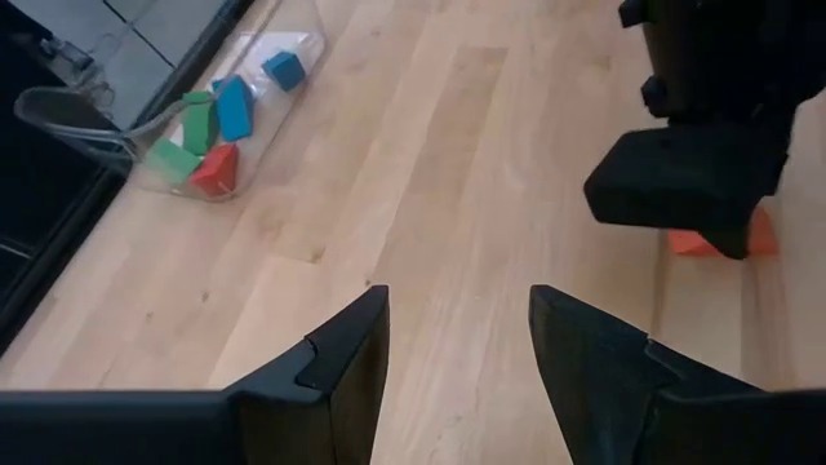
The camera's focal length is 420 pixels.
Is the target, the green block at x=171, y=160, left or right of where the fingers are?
Hmm, left.

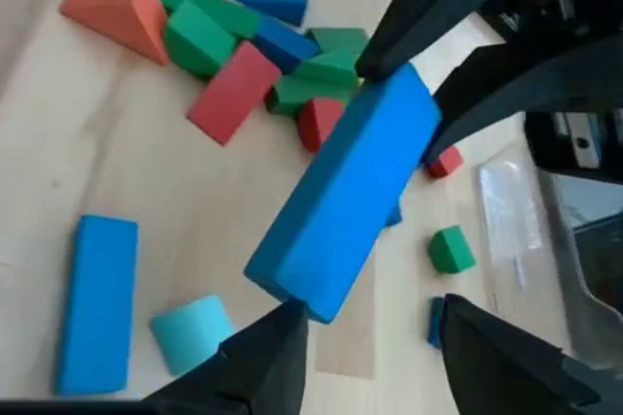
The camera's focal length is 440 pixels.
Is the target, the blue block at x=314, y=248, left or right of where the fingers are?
Hmm, left.

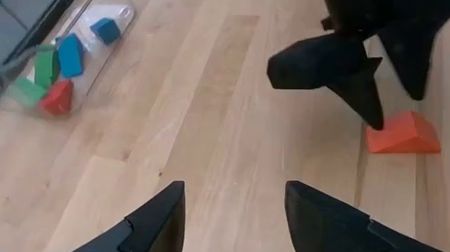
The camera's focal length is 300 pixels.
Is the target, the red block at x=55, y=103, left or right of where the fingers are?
Hmm, left.

